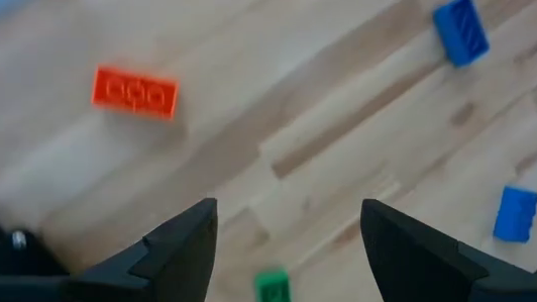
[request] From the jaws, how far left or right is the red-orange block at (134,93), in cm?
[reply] Left 11.8 cm
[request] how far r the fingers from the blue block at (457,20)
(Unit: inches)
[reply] 13.2 in
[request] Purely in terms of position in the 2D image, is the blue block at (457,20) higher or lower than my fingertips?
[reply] Higher
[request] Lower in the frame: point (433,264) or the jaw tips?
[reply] Point (433,264)
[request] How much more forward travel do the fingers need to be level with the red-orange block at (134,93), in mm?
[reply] 172 mm
